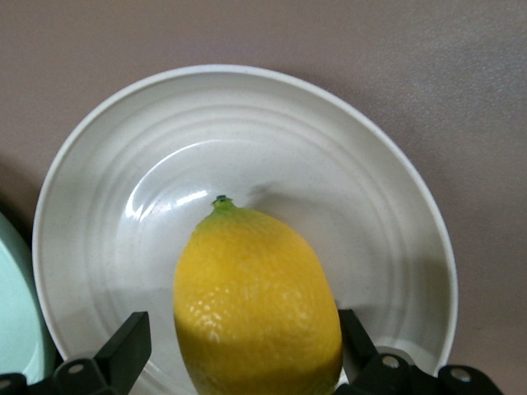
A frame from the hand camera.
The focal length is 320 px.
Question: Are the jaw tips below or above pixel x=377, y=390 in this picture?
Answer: Above.

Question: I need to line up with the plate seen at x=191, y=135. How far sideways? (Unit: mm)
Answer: Left 24 mm.

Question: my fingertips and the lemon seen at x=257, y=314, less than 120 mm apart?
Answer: Yes.

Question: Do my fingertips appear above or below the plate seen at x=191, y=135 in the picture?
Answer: Below.

